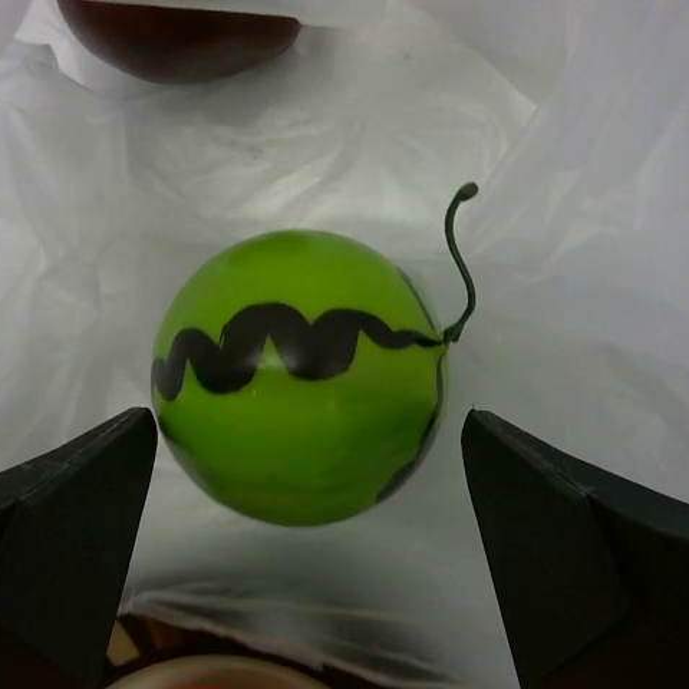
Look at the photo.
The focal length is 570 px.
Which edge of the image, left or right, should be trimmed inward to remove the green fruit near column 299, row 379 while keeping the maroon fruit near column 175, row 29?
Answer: right
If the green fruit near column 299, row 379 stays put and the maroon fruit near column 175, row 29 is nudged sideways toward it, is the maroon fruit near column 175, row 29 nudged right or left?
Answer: right
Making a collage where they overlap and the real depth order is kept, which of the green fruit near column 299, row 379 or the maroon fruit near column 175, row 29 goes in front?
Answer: the green fruit
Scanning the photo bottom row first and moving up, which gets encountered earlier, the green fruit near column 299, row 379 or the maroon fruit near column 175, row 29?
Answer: the green fruit
